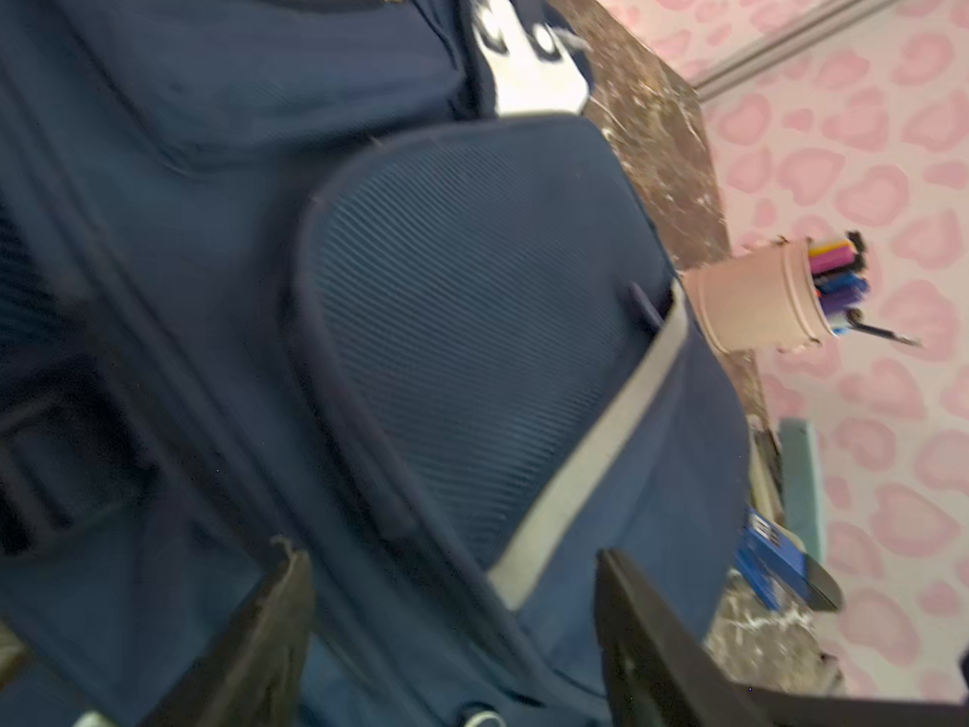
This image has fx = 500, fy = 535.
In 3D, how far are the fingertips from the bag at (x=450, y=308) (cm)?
The bag at (x=450, y=308) is 6.5 centimetres away.
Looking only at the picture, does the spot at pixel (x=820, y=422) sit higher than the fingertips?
Yes.
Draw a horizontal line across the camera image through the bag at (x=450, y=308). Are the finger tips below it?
Yes.
